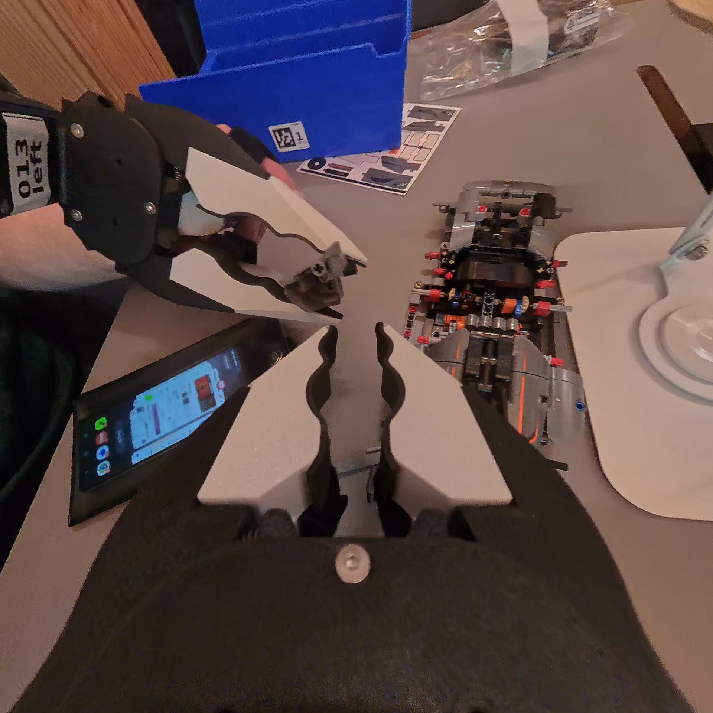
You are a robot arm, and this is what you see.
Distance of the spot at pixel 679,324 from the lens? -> 21.6 cm
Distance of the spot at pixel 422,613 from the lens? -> 4.4 cm
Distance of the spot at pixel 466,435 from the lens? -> 7.8 cm
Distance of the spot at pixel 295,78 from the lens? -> 29.4 cm
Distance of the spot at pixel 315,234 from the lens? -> 15.8 cm
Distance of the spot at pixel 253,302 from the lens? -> 17.6 cm
